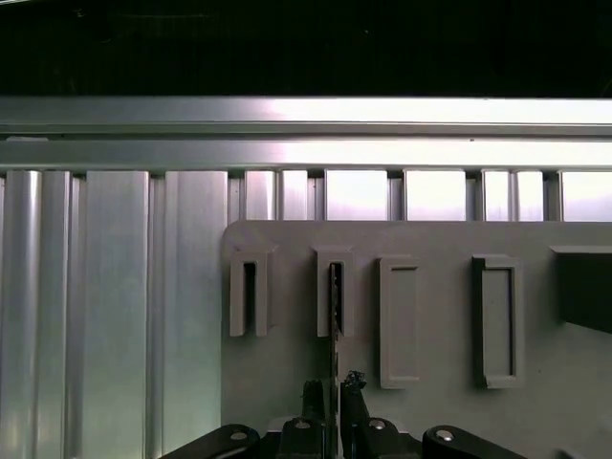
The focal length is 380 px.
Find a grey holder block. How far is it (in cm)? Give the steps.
Location: (498, 273)
Endpoints: (498, 255), (500, 388)
Apparent size = √((500 - 498)² + (388 - 255)²) = 133 px
Real size ≈ 5.9 cm
Depth = focal length × real size / apparent size = 380 × 5.9 / 133 = 16.9 cm
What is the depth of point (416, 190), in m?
0.188
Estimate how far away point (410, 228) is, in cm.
18.2
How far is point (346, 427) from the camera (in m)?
0.123
